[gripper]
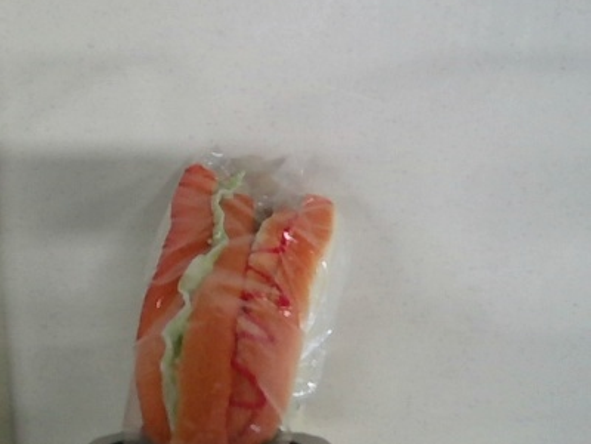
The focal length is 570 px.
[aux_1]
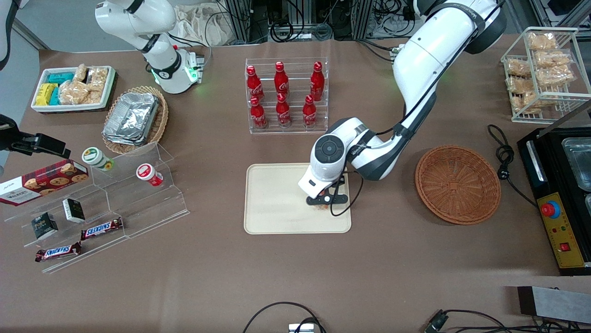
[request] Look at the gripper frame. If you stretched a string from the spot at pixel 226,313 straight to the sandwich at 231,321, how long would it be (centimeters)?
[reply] 0.3 cm
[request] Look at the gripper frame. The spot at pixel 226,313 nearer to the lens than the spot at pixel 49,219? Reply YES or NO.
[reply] YES
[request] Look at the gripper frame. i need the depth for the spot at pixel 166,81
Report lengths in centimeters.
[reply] 19.8 cm
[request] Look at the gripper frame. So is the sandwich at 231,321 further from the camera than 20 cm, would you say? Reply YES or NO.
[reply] NO
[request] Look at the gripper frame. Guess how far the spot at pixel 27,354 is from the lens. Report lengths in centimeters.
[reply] 21.6 cm
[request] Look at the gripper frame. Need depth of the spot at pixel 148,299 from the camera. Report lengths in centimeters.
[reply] 14.5 cm
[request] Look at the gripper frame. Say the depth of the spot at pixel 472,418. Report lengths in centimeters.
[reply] 23.2 cm
